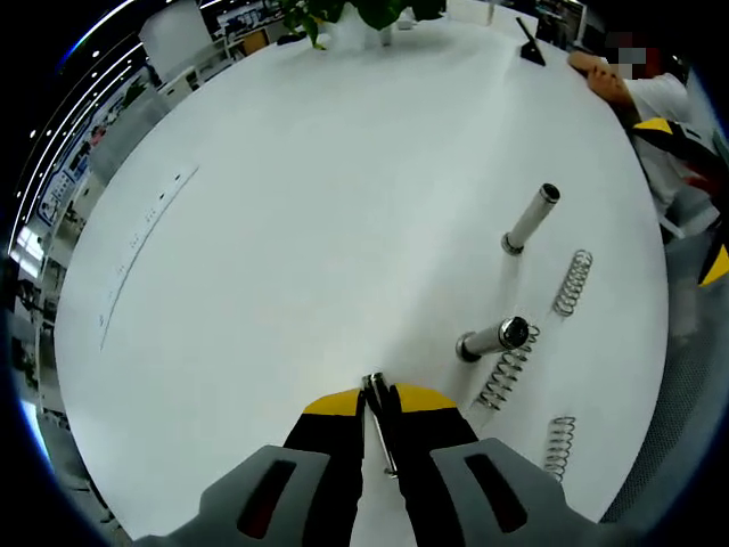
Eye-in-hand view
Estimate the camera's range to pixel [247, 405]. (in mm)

about 125mm

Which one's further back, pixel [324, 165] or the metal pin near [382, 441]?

pixel [324, 165]

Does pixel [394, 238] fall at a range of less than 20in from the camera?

yes

